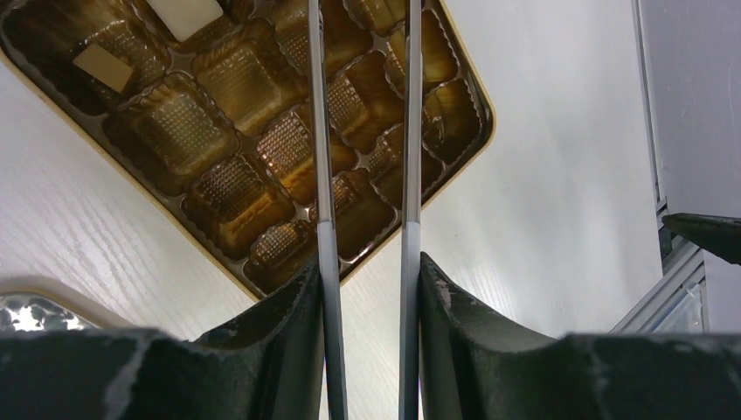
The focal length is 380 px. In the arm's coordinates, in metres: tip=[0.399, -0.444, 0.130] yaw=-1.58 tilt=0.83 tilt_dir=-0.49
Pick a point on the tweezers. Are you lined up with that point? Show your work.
Tweezers: at (410, 317)
Where the gripper would land if it went straight down: (317, 226)
Offset right in the image ~ -0.006 m (as if seen from straight overhead; perspective puts the point's pixel right of the landing spot)
Offset up in the image ~ -0.008 m
Image right, in the arm's axes = (cos(yaw), sin(yaw)) = (cos(-1.58), sin(-1.58)) = (-0.009, -1.000)
Image up, in the arm's axes = (-sin(yaw), cos(yaw)) = (1.000, -0.009)
Move = offset right * image right + offset up * image up = -0.006 * (-0.009, -1.000) + (-0.008) * (1.000, -0.009) = (-0.008, 0.006) m
Goal = tip + move = (0.399, -0.444) + (-0.008, 0.006) = (0.391, -0.438) m
Length of the move = sqrt((-0.008)**2 + 0.006**2) = 0.010 m
Lined up (within 0.02 m)? 0.010 < 0.02, so yes
